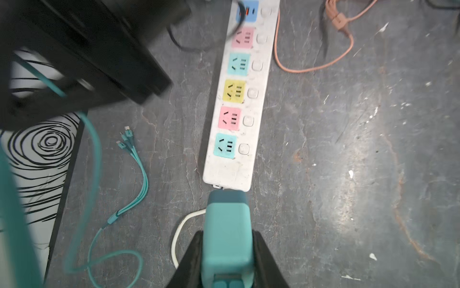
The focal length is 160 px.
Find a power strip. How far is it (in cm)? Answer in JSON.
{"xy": [241, 87], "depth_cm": 25.9}
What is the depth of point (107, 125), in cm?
33.4
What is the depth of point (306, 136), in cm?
26.6
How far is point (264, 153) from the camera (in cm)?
27.6
